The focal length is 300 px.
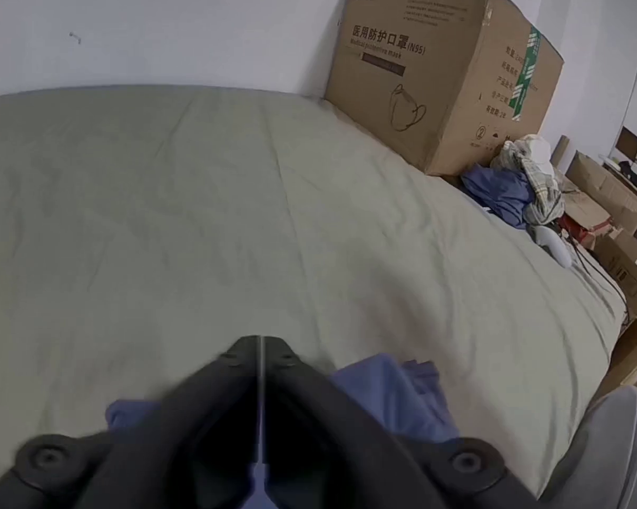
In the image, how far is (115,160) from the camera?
0.390m

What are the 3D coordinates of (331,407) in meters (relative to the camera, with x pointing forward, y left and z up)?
(0.072, -0.005, -0.039)

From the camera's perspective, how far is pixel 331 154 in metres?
0.621

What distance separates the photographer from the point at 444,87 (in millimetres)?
606

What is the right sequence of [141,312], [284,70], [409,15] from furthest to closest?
[284,70] > [409,15] > [141,312]

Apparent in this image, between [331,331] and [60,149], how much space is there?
0.534m

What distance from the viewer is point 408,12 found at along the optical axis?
0.623 metres

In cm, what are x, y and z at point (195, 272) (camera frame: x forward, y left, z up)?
(29.1, 12.5, -2.2)

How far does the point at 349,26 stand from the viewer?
845 millimetres

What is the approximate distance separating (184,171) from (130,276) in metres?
0.225

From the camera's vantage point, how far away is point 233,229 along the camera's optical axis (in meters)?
0.356

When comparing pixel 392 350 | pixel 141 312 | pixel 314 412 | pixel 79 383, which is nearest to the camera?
pixel 314 412

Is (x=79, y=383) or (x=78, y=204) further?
(x=78, y=204)

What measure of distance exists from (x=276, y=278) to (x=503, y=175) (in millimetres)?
664

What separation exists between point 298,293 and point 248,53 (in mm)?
920

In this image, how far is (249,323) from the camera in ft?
0.888

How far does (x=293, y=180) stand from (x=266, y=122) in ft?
0.918

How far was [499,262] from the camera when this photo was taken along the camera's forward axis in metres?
0.489

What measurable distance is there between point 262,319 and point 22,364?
224 millimetres

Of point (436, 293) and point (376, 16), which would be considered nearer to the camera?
point (436, 293)

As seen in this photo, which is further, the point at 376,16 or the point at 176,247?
the point at 376,16

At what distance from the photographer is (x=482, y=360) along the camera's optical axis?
12.48 inches

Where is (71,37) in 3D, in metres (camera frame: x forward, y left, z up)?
(0.517, 0.736, 0.655)
